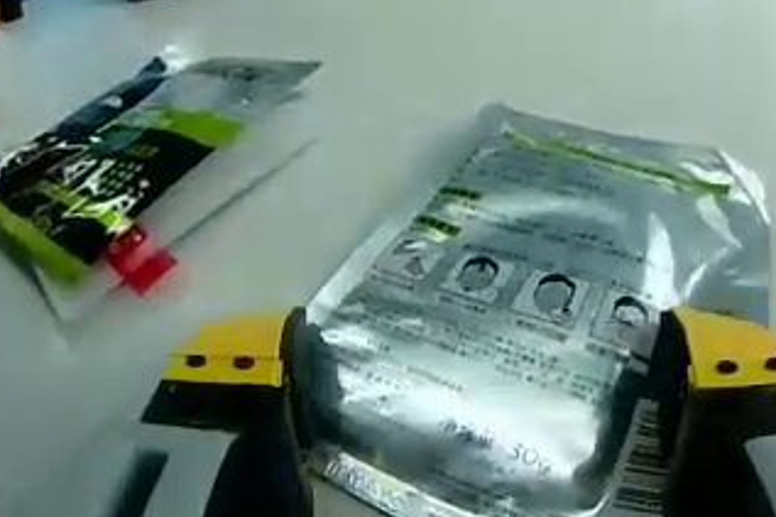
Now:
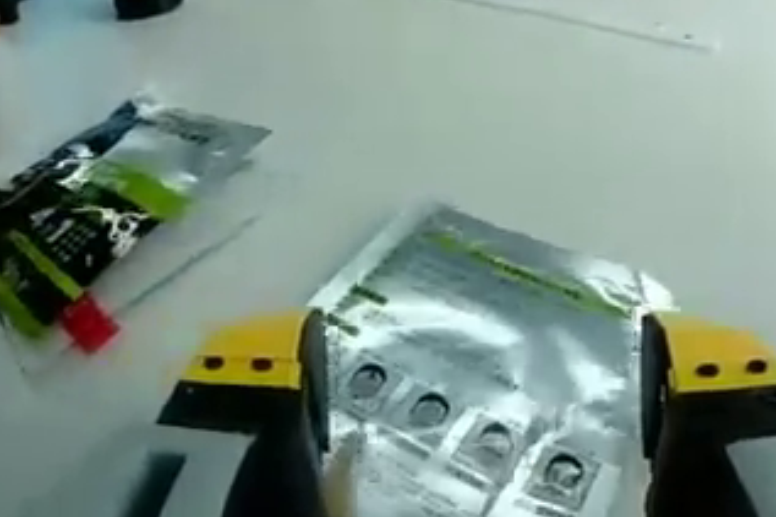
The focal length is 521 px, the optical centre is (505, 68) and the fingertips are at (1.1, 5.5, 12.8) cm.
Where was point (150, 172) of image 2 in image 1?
[197, 108]
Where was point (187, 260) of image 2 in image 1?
[242, 188]
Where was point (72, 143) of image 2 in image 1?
[100, 99]
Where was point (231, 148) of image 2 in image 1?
[279, 82]
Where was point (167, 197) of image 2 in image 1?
[220, 126]
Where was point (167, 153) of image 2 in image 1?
[211, 91]
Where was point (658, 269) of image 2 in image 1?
[736, 153]
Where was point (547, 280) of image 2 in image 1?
[637, 165]
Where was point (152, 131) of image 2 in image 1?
[190, 76]
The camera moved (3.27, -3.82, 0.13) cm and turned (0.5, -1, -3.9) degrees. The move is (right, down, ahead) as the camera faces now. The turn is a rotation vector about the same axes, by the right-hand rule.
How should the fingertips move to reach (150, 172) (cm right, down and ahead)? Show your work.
Same point in image 1: (197, 108)
Lens distortion: too large to triangulate
Estimated depth ≈ 19.4 cm
Right of the camera ≈ -16.2 cm
Down from the camera ≈ 4.8 cm
From the fingertips = (right, down, depth) − fingertips = (-16.2, 4.8, 19.4) − (1.1, 5.5, 12.8) = (-17.3, -0.7, 6.6) cm
Between the fingers? no
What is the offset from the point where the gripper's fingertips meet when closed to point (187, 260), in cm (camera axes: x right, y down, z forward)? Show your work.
Same point in image 1: (242, 188)
Lens distortion: too large to triangulate
Estimated depth ≈ 16.6 cm
Right of the camera ≈ -12.5 cm
Down from the camera ≈ 7.6 cm
From the fingertips = (right, down, depth) − fingertips = (-12.5, 7.6, 16.6) − (1.1, 5.5, 12.8) = (-13.6, 2.1, 3.8) cm
Between the fingers? no
